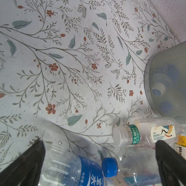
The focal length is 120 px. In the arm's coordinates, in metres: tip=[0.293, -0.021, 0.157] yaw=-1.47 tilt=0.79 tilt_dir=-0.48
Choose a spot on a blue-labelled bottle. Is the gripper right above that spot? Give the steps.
Blue-labelled bottle: at (74, 172)
Spot straight below the gripper: (61, 121)
Error right in the picture ≈ 0.011 m
Error up in the picture ≈ -0.062 m
Picture right, in the arm's axes = (cos(yaw), sin(yaw)) = (cos(-1.47), sin(-1.47)) = (0.101, -0.995)
Picture up, in the arm's axes = (-sin(yaw), cos(yaw)) = (0.995, 0.101)
Move = error right · picture right + error up · picture up = 0.011 · (0.101, -0.995) + (-0.062) · (0.995, 0.101) = (-0.061, -0.017) m
Goal = tip + move = (0.293, -0.021) + (-0.061, -0.017) = (0.232, -0.038) m
Distance to move = √((-0.061)² + (-0.017)²) = 0.063 m
Lined up (within 0.02 m)? 0.063 ≥ 0.02, so no
